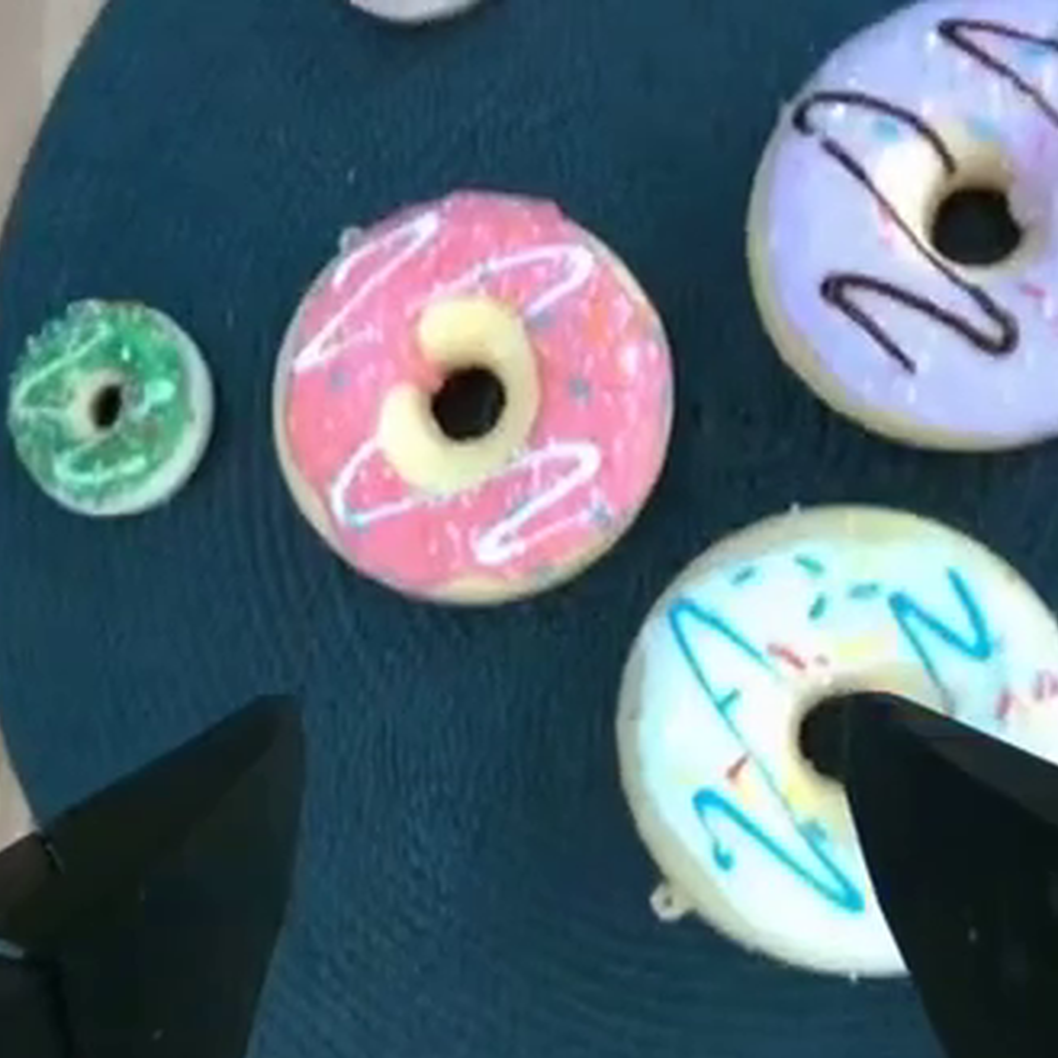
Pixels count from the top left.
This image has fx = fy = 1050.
Which way, rightward or leftward in the camera's view, must the white-frosted donut seen at column 850, row 596 be slid to knock into the pink frosted donut seen at column 474, row 284? Leftward
If this photo were flipped horizontally, which side of the white-frosted donut seen at column 850, row 596 would the pink frosted donut seen at column 474, row 284 appear on, left or right? Right
